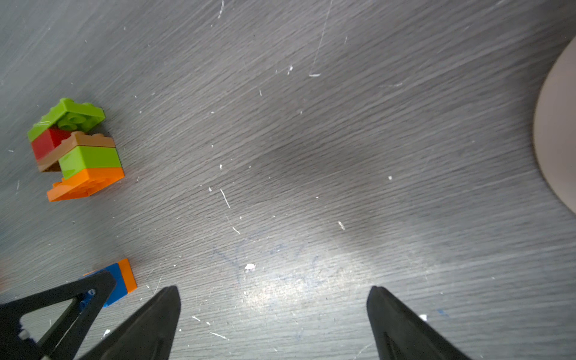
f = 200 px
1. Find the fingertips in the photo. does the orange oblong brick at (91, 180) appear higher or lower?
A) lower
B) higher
B)
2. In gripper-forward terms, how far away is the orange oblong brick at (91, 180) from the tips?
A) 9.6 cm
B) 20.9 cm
A)
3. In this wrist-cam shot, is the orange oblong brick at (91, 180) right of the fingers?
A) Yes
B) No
B)
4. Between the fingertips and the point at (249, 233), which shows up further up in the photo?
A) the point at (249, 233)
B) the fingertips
A)
